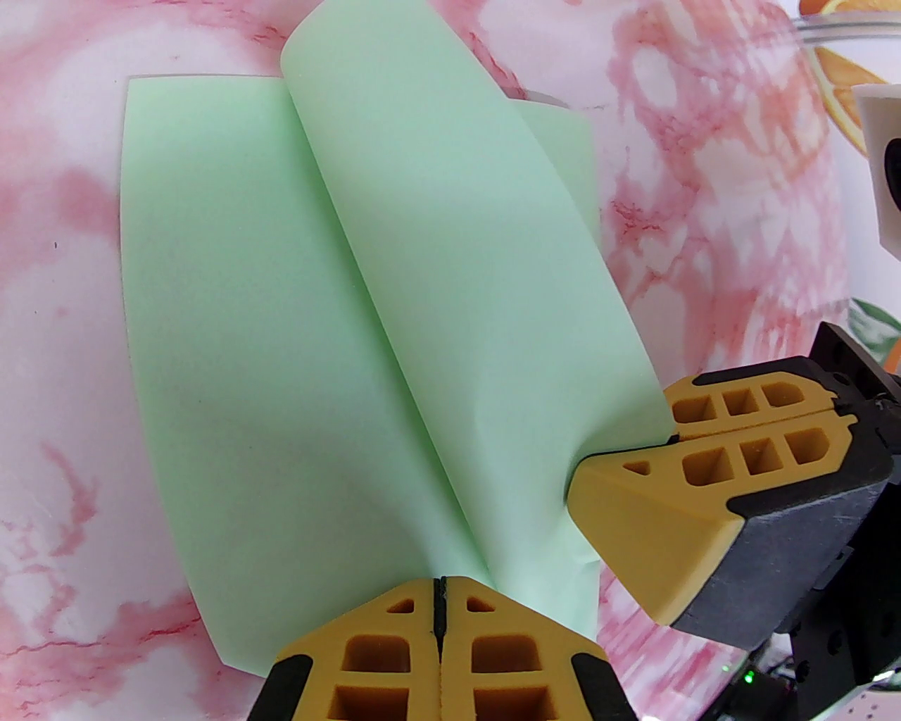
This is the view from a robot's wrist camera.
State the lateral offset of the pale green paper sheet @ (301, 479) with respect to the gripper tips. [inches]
0.7 inches left
